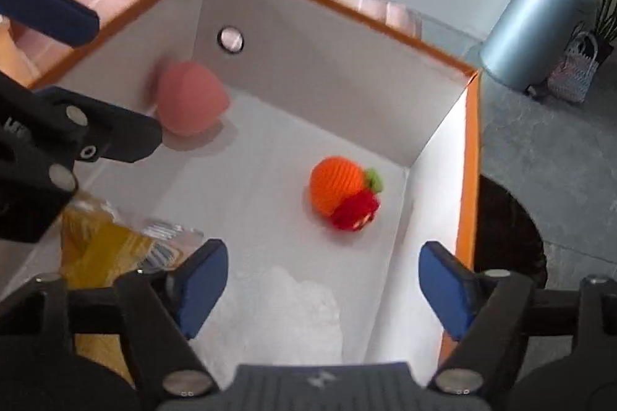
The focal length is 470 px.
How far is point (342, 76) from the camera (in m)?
0.346
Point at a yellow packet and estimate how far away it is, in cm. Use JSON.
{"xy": [110, 249], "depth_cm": 21.6}
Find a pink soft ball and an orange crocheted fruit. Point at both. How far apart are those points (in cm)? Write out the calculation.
Pink soft ball: at (191, 107), depth: about 31.4 cm
Orange crocheted fruit: at (342, 193), depth: about 30.6 cm
Gap in the image plane: about 11.9 cm
Depth gap = 31.4 - 30.6 = 0.8 cm
Distance = sqrt(gap in the image plane^2 + depth gap^2) = sqrt(11.9^2 + 0.8^2) = 11.9 cm
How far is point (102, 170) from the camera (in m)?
0.289
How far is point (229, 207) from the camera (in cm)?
30.7
